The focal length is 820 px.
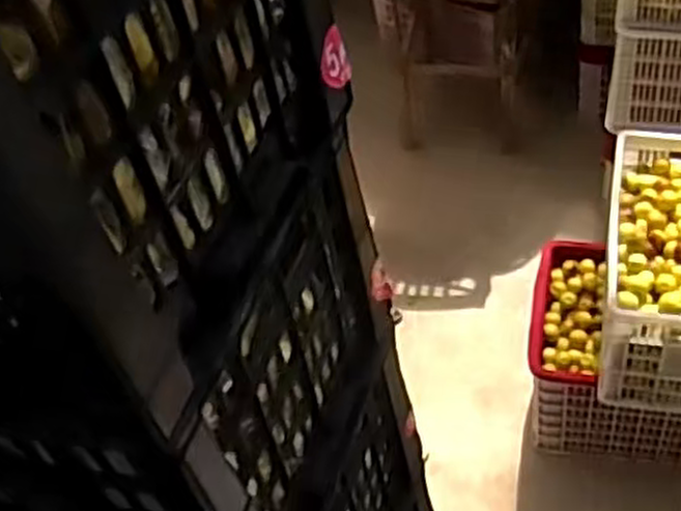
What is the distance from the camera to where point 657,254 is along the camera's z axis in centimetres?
128.6

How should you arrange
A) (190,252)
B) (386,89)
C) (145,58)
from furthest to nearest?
(386,89)
(190,252)
(145,58)

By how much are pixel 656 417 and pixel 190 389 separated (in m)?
1.30

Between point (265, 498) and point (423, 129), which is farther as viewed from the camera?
point (423, 129)

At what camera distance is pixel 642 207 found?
1.36 m

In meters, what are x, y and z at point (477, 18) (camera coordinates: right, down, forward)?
(0.397, -0.693, 2.350)

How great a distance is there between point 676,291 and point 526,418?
555 millimetres

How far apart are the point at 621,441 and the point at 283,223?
49.77 inches

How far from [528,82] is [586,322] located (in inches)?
35.65

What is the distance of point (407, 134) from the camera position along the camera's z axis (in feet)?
7.55

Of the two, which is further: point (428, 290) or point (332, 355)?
point (428, 290)

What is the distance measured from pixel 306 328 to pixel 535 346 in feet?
3.39

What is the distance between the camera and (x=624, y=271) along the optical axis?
1.28 meters

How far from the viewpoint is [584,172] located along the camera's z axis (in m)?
2.17

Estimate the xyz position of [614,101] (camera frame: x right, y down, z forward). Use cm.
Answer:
(62.1, -35.5, 179.2)

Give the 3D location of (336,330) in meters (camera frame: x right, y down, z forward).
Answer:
(-0.001, 0.057, 0.638)

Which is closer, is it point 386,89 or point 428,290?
point 428,290

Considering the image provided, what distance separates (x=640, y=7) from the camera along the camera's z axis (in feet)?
5.28

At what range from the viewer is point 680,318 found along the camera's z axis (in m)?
1.19

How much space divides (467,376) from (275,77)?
1.44 m

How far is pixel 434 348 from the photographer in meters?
1.92

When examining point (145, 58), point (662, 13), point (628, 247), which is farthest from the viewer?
point (662, 13)

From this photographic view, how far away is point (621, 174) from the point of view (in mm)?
1421
